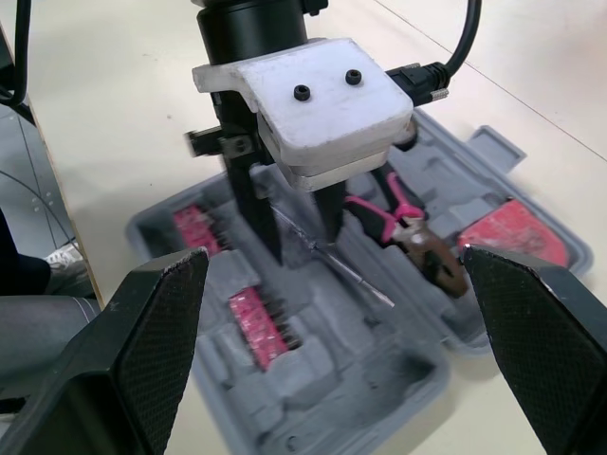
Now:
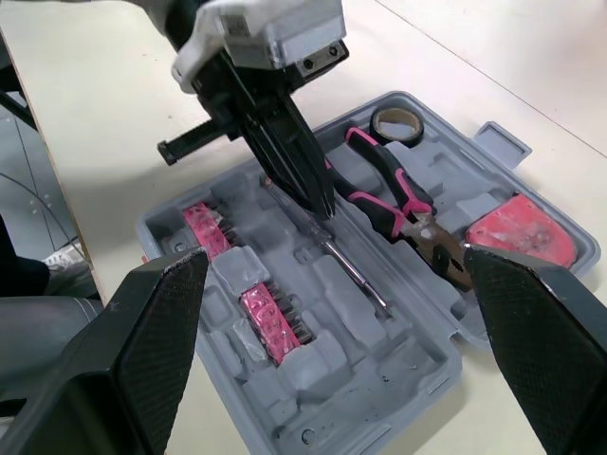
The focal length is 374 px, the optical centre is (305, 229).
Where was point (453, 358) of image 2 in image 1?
[442, 366]
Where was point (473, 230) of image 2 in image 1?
[465, 236]
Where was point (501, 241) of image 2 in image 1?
[493, 246]
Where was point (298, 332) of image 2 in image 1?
[286, 337]
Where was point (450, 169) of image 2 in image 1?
[443, 173]
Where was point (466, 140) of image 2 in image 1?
[460, 145]
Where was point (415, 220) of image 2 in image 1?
[406, 225]
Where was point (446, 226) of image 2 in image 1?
[437, 231]
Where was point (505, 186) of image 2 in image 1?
[499, 191]
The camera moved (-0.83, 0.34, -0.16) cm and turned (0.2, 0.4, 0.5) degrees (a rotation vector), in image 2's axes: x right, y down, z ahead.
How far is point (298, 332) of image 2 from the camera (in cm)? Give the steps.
In image 1: (286, 337)
Lens distortion: small
With the camera's turn undone = (286, 337) rotated by (-0.2, -0.4, -0.5) degrees = (284, 339)
Disparity in x = 284 - 298 = -14 px
Pixels from centre = 284 - 305 = -21 px
Depth = (focal length * move right - pixels from centre * move ahead) / disparity = (374 * (-0.83) - (-21) * (-0.16)) / (-14) = (-310.42 - 3.36) / (-14) = -313.78 / (-14) = 22.4 cm
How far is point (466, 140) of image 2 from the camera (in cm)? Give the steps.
In image 1: (460, 145)
Lens distortion: small
With the camera's turn undone = (460, 145) rotated by (-0.2, -0.4, -0.5) degrees = (456, 145)
Disparity in x = 456 - 466 = -10 px
Pixels from centre = 456 - 305 = 151 px
Depth = (focal length * move right - pixels from centre * move ahead) / disparity = (374 * (-0.83) - 151 * (-0.16)) / (-10) = (-310.42 - (-24.16)) / (-10) = -286.26 / (-10) = 28.6 cm
